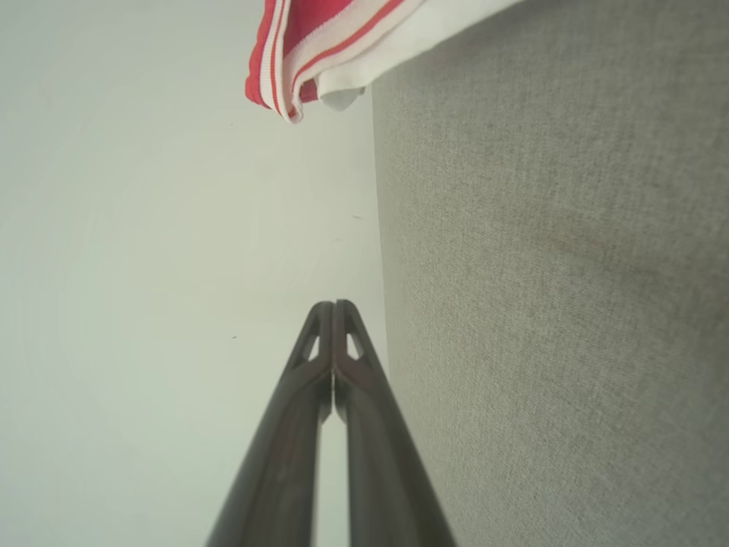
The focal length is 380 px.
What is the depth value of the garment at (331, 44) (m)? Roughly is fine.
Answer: Maybe 0.14 m.
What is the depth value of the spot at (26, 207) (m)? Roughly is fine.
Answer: Maybe 0.43 m.
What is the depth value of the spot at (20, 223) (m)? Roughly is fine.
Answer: Maybe 0.43 m.
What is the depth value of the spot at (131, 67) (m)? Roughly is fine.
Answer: Maybe 0.42 m.
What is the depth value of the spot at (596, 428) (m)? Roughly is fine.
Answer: Maybe 0.15 m.
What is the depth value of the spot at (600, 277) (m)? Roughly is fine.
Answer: Maybe 0.14 m.
